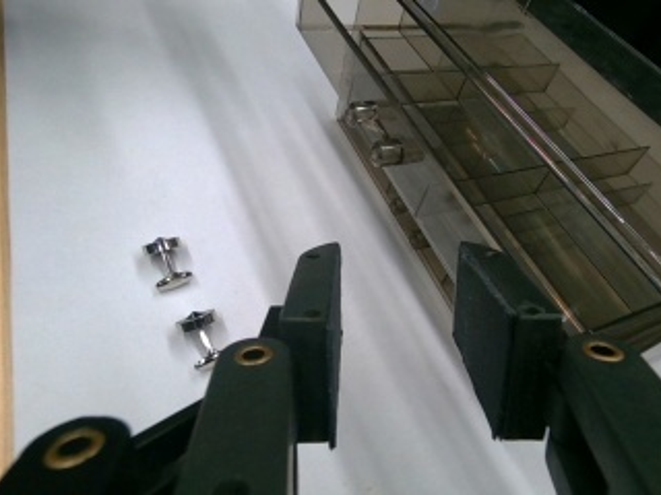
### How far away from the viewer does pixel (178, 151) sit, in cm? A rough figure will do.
28

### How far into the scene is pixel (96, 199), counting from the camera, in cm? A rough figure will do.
25

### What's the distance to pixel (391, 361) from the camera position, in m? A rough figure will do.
0.22

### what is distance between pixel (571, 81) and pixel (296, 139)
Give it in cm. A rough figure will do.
18

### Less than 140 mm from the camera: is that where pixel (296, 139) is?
no

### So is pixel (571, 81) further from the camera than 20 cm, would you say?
yes

